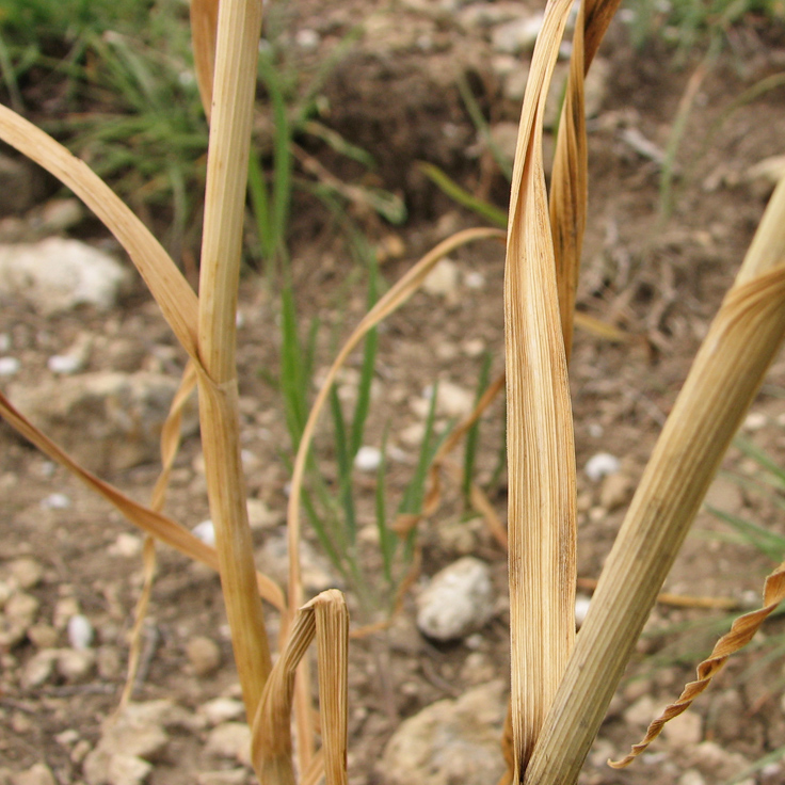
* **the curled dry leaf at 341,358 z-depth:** 35.8 cm
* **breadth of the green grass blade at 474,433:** 0.4 cm
